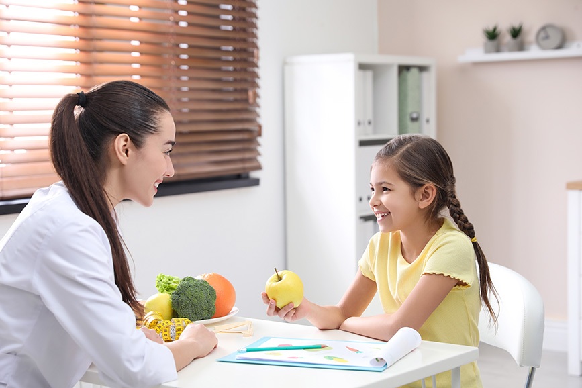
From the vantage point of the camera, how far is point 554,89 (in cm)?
363

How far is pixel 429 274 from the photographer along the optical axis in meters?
1.57

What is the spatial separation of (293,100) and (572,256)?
4.71 feet

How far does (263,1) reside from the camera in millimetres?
3396

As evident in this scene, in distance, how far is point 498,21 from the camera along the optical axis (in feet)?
12.4

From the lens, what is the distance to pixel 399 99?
3695mm

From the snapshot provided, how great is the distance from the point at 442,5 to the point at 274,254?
5.32 feet

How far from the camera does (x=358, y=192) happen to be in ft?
10.9

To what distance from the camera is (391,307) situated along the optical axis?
175cm

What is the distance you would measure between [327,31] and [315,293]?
4.34 ft

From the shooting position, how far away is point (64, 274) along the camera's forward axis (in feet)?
4.00

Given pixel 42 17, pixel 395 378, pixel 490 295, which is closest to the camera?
pixel 395 378

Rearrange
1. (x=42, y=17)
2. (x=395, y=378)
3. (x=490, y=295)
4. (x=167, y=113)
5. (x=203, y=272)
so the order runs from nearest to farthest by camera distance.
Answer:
(x=395, y=378) < (x=167, y=113) < (x=490, y=295) < (x=42, y=17) < (x=203, y=272)

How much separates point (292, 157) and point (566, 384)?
5.12 feet

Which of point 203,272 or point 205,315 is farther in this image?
point 203,272

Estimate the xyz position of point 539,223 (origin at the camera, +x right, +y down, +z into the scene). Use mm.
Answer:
(1249, 147, 3713)

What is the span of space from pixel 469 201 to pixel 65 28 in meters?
2.30

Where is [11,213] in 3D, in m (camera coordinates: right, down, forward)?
(-0.91, 0.06, 2.41)

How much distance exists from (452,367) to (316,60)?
7.42ft

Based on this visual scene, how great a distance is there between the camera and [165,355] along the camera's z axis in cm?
127

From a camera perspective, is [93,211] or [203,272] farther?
[203,272]

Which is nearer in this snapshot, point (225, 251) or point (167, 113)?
point (167, 113)

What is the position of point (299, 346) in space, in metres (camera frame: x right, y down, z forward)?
(0.02, 0.29, 1.42)
